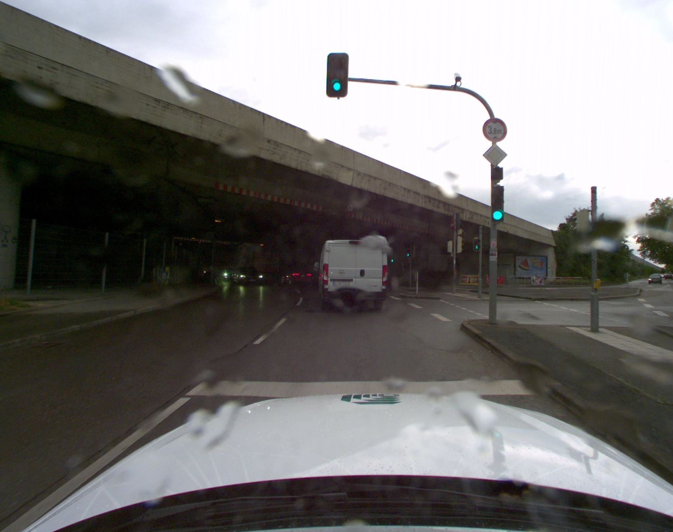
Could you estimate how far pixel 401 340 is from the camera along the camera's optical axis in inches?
274

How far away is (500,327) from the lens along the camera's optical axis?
24.3 ft

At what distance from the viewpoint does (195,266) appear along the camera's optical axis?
92.0 ft

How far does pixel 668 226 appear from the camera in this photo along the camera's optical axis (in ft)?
208

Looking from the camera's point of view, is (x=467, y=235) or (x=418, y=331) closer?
(x=418, y=331)

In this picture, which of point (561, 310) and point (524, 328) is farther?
point (561, 310)

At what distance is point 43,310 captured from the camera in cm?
976

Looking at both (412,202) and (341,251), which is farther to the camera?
(412,202)

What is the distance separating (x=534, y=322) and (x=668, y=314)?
5.43m

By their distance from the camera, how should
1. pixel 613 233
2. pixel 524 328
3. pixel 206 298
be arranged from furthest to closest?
pixel 613 233
pixel 206 298
pixel 524 328

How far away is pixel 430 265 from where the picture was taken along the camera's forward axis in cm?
4355

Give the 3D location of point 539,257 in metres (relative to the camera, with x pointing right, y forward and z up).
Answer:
(24.46, 40.89, 1.00)

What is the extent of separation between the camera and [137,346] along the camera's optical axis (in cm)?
667

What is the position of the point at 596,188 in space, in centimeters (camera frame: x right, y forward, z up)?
(602, 773, 177)

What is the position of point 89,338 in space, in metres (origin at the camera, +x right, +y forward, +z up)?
(-4.80, 7.45, -1.39)

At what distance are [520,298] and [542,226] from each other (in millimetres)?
26483

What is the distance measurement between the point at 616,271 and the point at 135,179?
254ft

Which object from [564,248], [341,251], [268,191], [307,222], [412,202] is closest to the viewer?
[341,251]

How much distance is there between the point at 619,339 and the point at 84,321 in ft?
38.3

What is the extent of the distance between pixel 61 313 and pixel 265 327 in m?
5.22

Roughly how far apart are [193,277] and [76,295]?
16.0 meters

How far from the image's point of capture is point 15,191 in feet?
40.3

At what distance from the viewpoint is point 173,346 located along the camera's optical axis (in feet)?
21.0
